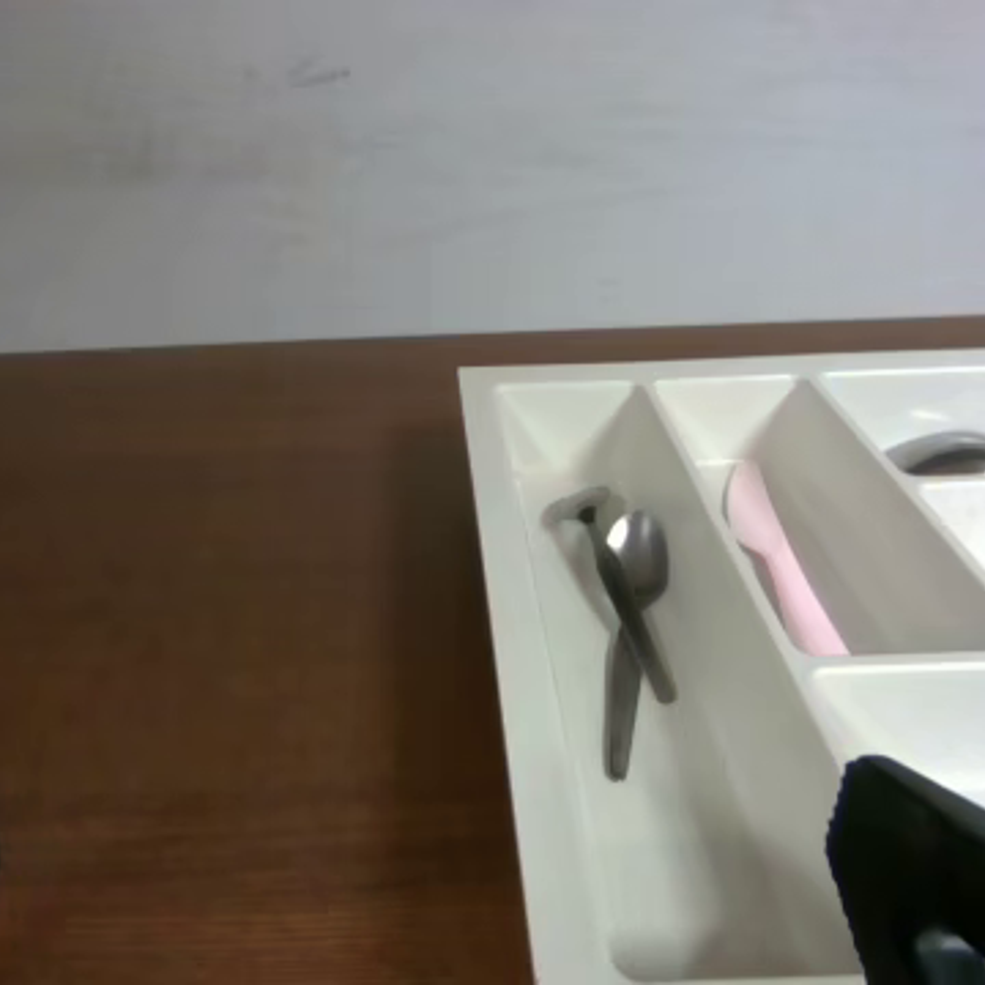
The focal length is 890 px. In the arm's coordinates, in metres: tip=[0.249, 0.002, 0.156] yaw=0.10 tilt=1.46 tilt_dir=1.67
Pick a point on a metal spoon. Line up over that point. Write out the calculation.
Metal spoon: at (953, 452)
Spot straight below the gripper: below the picture
Error right in the picture ≈ 0.267 m
Error up in the picture ≈ 0.327 m
Picture right, in the arm's axes = (cos(yaw), sin(yaw)) = (cos(0.10), sin(0.10)) = (0.995, 0.100)
Picture up, in the arm's axes = (-sin(yaw), cos(yaw)) = (-0.100, 0.995)
Move = error right · picture right + error up · picture up = 0.267 · (0.995, 0.100) + 0.327 · (-0.100, 0.995) = (0.233, 0.352) m
Goal = tip + move = (0.249, 0.002) + (0.233, 0.352) = (0.482, 0.354) m
Length of the move = √(0.233² + 0.352²) = 0.422 m
Lined up before moving (within 0.02 m)? 0.422 ≥ 0.02, so no
